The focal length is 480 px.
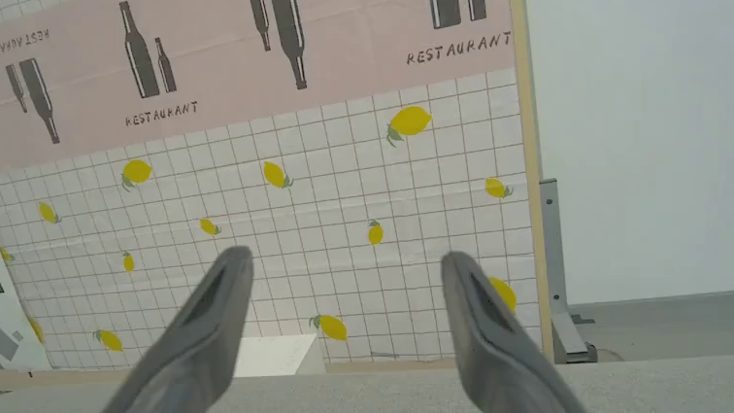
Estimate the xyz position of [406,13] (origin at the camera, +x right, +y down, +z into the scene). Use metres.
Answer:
(0.066, -0.321, 0.814)

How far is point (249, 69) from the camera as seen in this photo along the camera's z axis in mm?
886

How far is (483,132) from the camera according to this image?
2.739 feet

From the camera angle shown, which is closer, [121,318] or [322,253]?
[322,253]

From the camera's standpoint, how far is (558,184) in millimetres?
1014

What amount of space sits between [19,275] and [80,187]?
0.333 metres

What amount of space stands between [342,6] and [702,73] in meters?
0.665

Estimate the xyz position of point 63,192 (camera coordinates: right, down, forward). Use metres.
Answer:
(-0.682, -0.031, 1.032)

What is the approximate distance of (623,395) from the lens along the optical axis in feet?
1.233

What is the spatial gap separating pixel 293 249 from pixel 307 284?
0.259 ft

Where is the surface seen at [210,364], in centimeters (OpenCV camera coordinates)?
(-2.7, 2.7, 7.9)

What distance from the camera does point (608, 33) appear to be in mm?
925

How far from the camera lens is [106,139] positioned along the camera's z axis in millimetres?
976

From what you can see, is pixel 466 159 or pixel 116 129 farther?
pixel 116 129

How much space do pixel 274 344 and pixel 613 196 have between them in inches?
29.70

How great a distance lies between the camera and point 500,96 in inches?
32.12

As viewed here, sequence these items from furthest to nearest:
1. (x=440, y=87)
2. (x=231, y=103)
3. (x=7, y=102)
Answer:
(x=7, y=102) → (x=231, y=103) → (x=440, y=87)

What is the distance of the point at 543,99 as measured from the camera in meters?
0.974

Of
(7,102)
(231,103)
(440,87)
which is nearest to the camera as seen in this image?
(440,87)

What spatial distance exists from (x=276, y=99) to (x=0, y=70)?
636 mm

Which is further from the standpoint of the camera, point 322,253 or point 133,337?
point 133,337

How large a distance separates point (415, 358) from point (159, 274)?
1.923 feet

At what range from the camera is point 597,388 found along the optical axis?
0.392m
